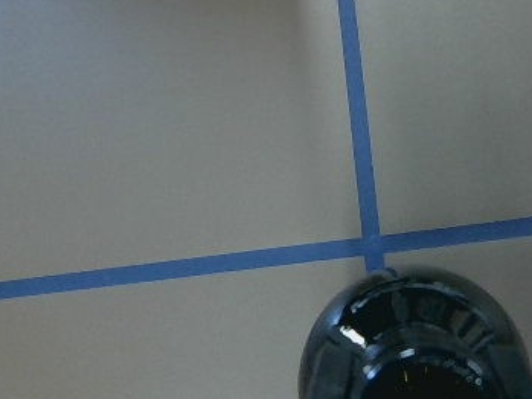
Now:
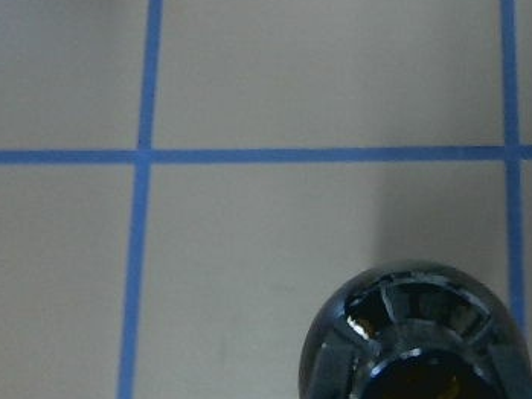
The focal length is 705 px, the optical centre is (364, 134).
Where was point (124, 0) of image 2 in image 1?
[313, 61]
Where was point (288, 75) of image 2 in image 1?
[530, 124]
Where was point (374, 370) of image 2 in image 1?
moved
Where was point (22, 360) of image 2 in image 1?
out of view
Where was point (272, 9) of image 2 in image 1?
[493, 50]
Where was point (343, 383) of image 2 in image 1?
on the gripper
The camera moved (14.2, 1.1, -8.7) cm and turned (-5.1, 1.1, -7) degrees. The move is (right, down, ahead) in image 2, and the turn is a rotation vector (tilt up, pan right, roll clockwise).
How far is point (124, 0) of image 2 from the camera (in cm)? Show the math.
In image 1: (313, 61)
Lens distortion: small
Without the rotation = (313, 61) rotated by (5.1, -1.1, 7) degrees = (312, -10)
Parallax in x = 312 - 124 = 188 px
Pixels from centre = 312 - 364 = -52 px
Depth = (focal length × move right - pixels from centre × move ahead) / parallax = (705 × 14.2 - (-52) × (-8.7)) / 188 = (10011 - 452.4) / 188 = 9558.6 / 188 = 50.8 cm
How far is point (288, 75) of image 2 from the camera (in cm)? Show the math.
In image 1: (530, 124)
Lens distortion: small
Without the rotation = (530, 124) rotated by (5.1, -1.1, 7) degrees = (520, 81)
Parallax in x = 520 - 288 = 232 px
Pixels from centre = 520 - 364 = 156 px
Depth = (focal length × move right - pixels from centre × move ahead) / parallax = (705 × 14.2 - 156 × (-8.7)) / 232 = (10011 - (-1357.2)) / 232 = 11368.2 / 232 = 49.0 cm
